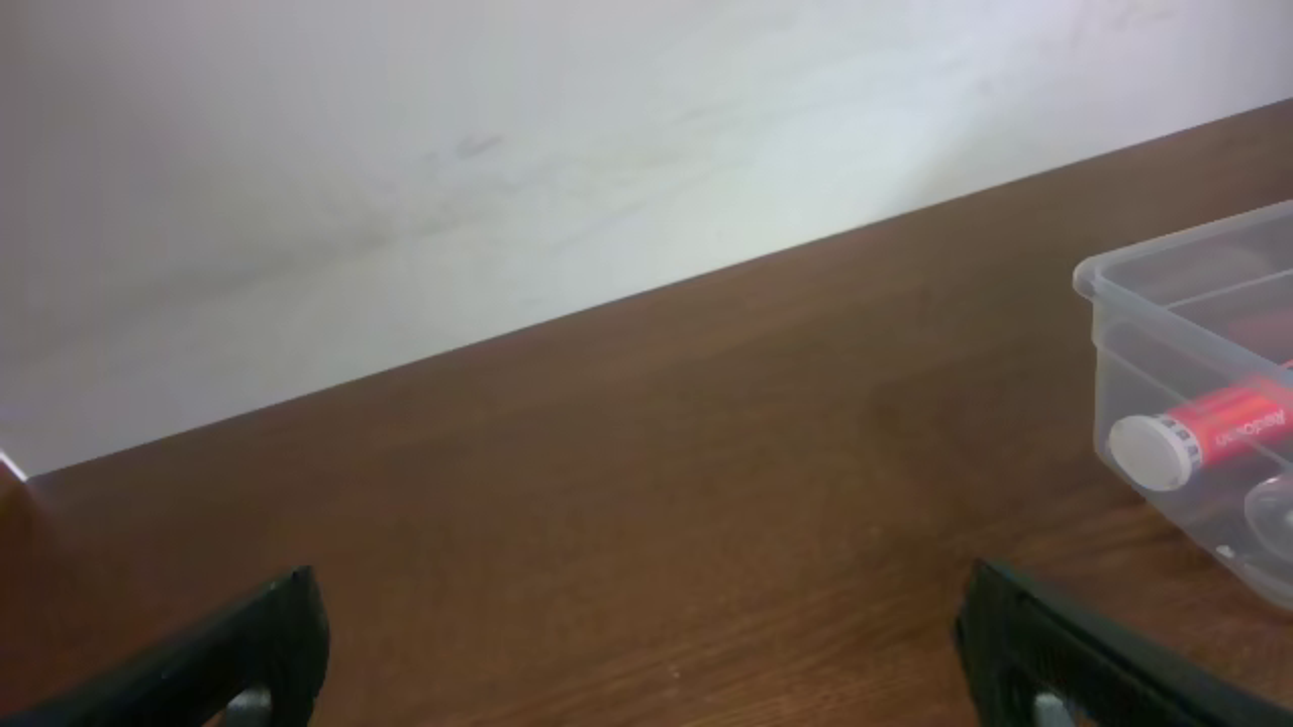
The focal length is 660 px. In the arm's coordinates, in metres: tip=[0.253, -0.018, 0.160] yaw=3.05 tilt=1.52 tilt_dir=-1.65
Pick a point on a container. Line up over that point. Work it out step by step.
Container: pixel (1184, 273)
Going straight down, the gripper lands: below the picture
Error right in the picture ≈ 0.219 m
Error up in the picture ≈ 0.202 m
Picture right, in the arm's axes = (cos(yaw), sin(yaw)) = (cos(3.05), sin(3.05)) = (-0.996, 0.091)
Picture up, in the arm's axes = (-sin(yaw), cos(yaw)) = (-0.091, -0.996)
Move = error right × picture right + error up × picture up = 0.219 × (-0.996, 0.091) + 0.202 × (-0.091, -0.996) = (-0.237, -0.181) m
Goal = tip + move = (0.253, -0.018) + (-0.237, -0.181) = (0.016, -0.199) m
Length of the move = √((-0.237)² + (-0.181)²) = 0.298 m
Lined up before the move (within 0.02 m)? 0.298 ≥ 0.02, so no
